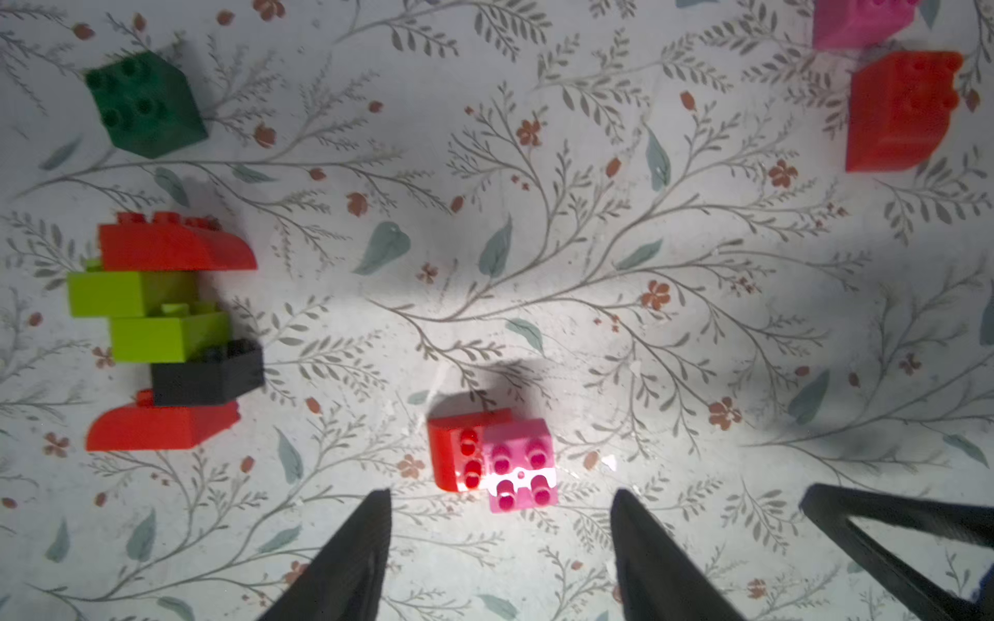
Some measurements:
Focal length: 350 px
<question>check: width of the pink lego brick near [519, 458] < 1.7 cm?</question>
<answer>no</answer>
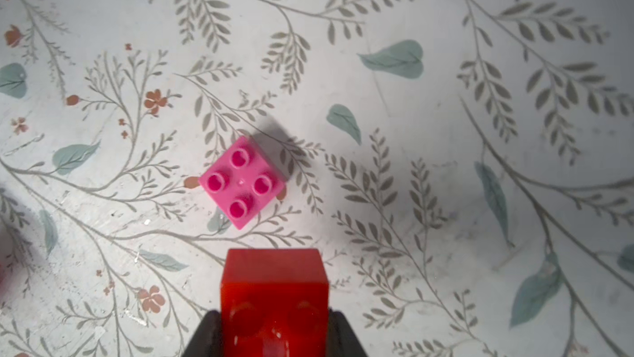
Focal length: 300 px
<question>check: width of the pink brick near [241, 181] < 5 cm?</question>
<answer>yes</answer>
